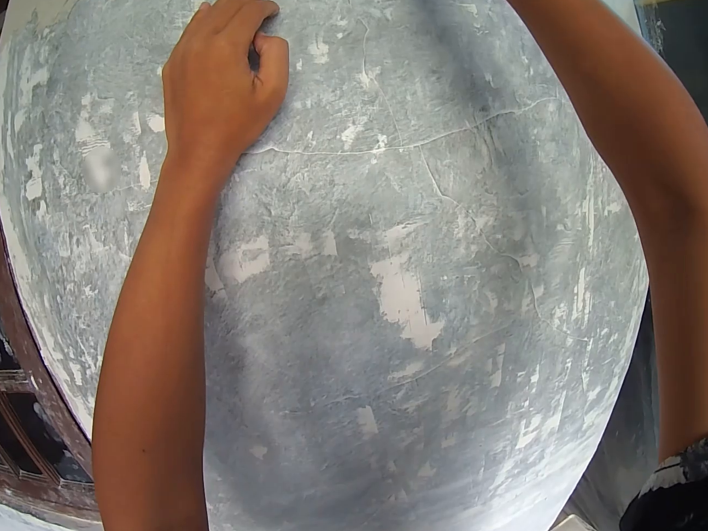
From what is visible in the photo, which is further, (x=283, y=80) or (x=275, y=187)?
(x=275, y=187)

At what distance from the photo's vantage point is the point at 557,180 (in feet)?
1.071

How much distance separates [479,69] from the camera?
0.269 meters

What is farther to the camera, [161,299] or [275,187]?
[275,187]

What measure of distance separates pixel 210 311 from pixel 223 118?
16.4cm

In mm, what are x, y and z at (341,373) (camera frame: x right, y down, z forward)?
(-13, 109, 324)

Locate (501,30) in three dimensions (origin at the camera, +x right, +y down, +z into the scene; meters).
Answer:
(0.151, -0.243, 0.260)

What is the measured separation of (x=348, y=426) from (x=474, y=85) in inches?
14.95

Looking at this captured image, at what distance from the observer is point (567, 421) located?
0.475 metres

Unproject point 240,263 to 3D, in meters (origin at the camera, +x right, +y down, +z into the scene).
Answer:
(-0.095, -0.001, 0.271)

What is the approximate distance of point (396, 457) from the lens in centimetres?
38.1

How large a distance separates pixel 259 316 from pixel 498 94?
31.2 cm

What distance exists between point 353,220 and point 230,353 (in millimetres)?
166

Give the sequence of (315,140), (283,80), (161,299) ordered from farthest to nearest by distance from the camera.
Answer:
(315,140)
(283,80)
(161,299)

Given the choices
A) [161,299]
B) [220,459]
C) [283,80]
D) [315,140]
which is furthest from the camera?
[220,459]

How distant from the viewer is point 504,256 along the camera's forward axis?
334mm

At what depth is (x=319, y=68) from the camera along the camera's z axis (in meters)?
0.239

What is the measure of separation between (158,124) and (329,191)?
15.6 cm

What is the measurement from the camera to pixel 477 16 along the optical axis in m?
0.251

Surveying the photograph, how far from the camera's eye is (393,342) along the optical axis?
0.328 metres

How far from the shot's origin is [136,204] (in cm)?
23.2

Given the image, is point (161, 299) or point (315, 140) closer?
point (161, 299)

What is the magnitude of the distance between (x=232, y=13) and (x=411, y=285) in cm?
27.7
